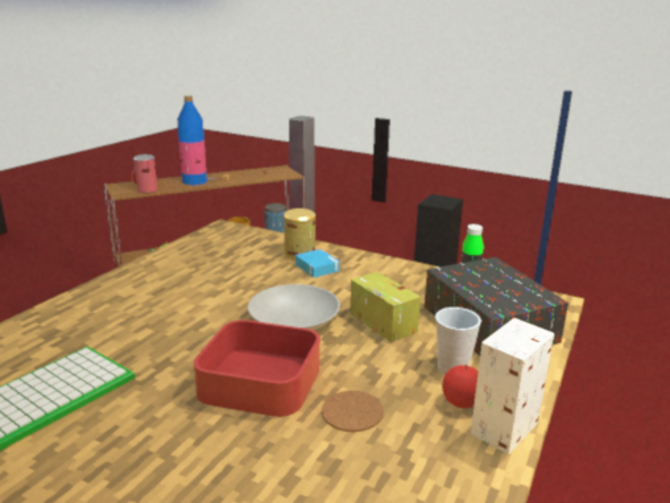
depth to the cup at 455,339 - 0.971 meters
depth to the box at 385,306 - 1.097 meters
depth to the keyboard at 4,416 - 0.893 meters
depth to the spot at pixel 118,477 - 0.803 meters
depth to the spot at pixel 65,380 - 0.968 meters
